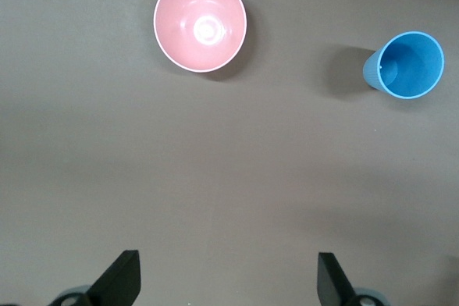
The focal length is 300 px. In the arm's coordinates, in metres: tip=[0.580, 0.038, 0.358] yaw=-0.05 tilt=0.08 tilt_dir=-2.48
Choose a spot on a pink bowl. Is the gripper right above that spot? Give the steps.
Pink bowl: at (200, 15)
Spot straight below the gripper: (256, 148)
Offset right in the image ≈ -0.087 m
Offset up in the image ≈ 0.216 m
Image right, in the arm's axes = (cos(yaw), sin(yaw)) = (cos(-0.05), sin(-0.05)) = (0.999, -0.050)
Image up, in the arm's axes = (-sin(yaw), cos(yaw)) = (0.050, 0.999)
Move = offset right · image right + offset up · image up = -0.087 · (0.999, -0.050) + 0.216 · (0.050, 0.999) = (-0.076, 0.220) m
New position = tip + move = (0.580, 0.038) + (-0.076, 0.220) = (0.504, 0.258) m
Length of the move = √((-0.076)² + 0.220²) = 0.233 m
Lined up (within 0.02 m)? 0.233 ≥ 0.02, so no
